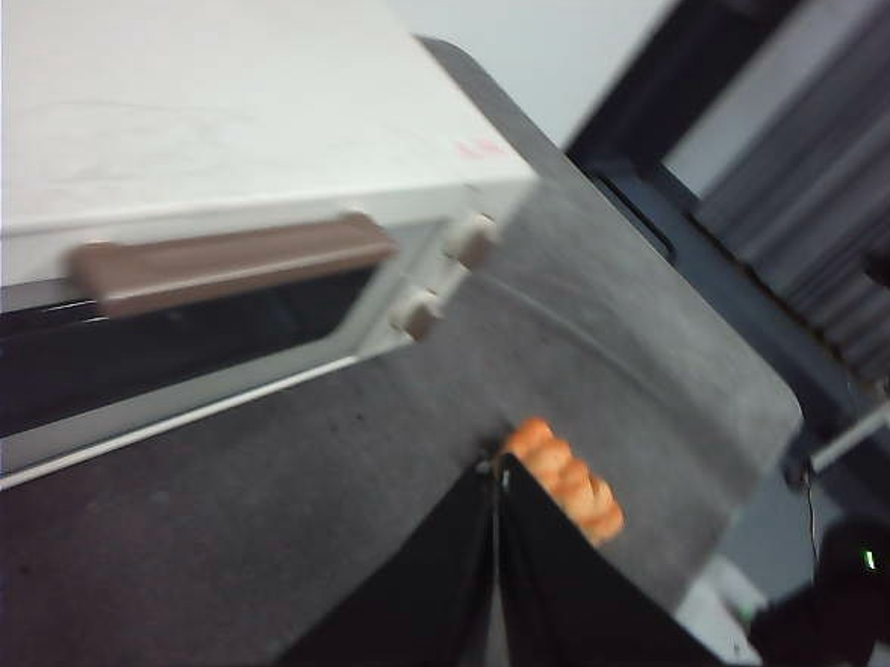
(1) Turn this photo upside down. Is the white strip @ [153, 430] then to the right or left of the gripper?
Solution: right
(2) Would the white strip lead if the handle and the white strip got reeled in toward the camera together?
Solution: no
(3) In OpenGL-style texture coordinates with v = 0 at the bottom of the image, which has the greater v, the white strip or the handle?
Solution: the handle
